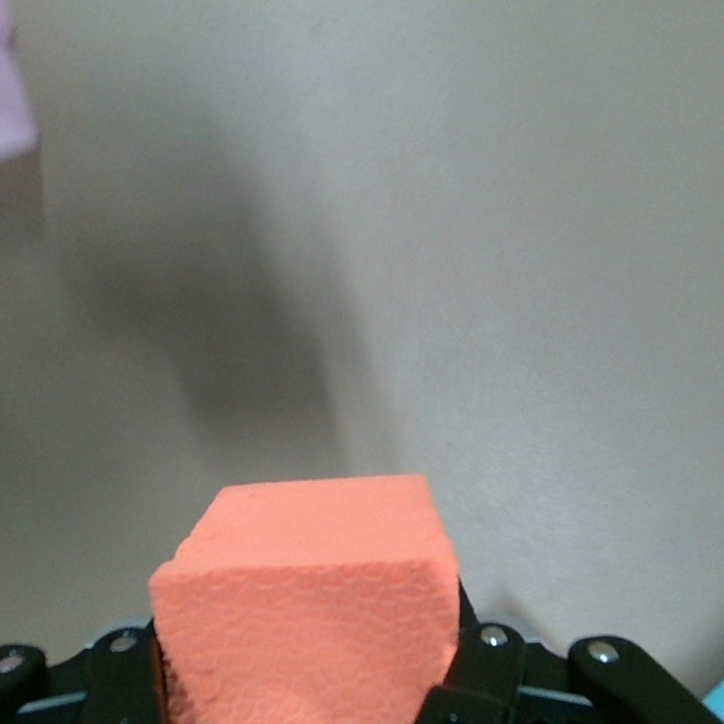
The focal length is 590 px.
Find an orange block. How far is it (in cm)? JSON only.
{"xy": [306, 602], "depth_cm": 11.0}
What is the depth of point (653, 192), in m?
0.298
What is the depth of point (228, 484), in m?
0.304
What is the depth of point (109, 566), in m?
0.305
